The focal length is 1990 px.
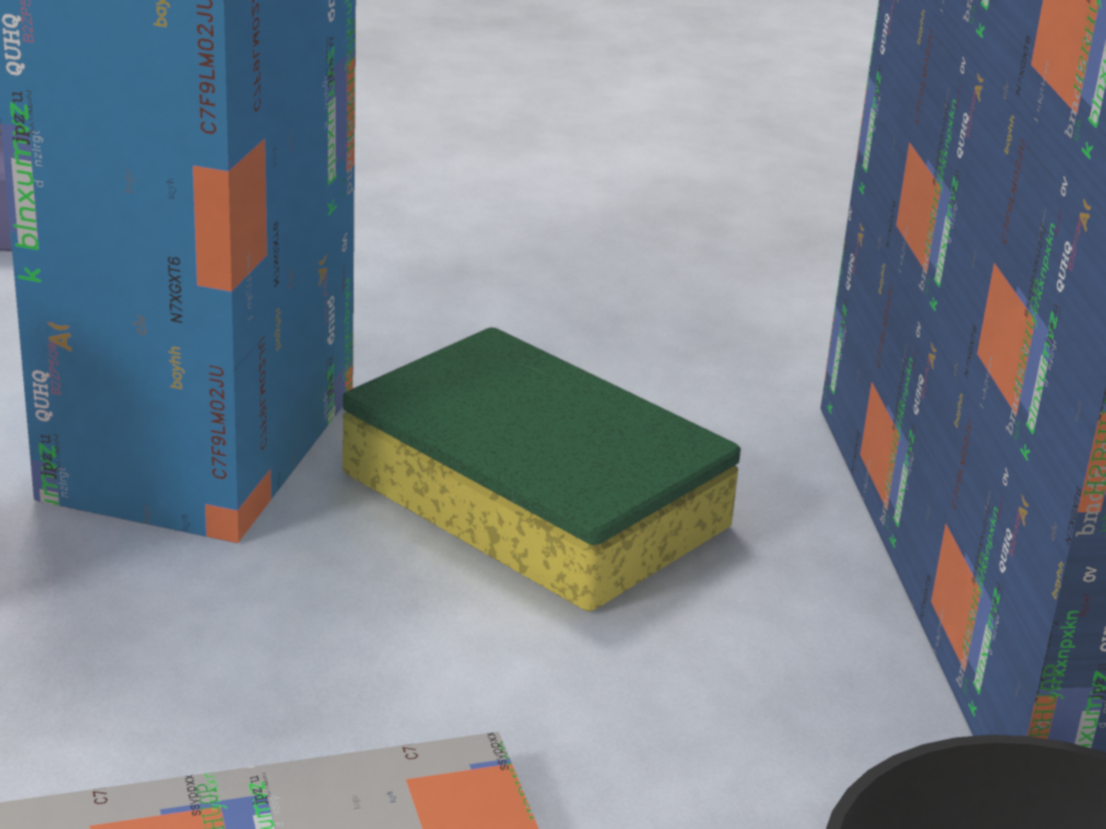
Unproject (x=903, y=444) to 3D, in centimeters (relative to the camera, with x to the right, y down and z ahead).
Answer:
(10.1, 0.9, 57.2)

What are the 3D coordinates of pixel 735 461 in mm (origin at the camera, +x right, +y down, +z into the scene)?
(53, 14, 582)

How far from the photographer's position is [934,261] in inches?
21.39

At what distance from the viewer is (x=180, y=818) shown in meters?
0.459

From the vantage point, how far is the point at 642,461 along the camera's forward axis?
22.50 inches

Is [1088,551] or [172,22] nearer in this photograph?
[1088,551]

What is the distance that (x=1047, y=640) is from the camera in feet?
1.525

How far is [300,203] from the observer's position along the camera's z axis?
1.878ft

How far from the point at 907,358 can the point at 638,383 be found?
0.126 meters

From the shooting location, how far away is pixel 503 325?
0.702 metres

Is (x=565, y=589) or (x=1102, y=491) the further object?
(x=565, y=589)

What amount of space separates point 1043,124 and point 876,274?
13.7 centimetres

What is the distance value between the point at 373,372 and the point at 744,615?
172 millimetres

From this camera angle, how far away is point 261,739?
19.71 inches

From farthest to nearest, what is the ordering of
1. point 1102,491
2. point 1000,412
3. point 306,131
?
point 306,131 > point 1000,412 > point 1102,491

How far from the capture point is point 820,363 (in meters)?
0.691

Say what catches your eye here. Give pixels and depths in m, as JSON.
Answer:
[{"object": "sponge", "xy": [540, 464], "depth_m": 0.567}]

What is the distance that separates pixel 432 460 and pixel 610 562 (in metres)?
0.064
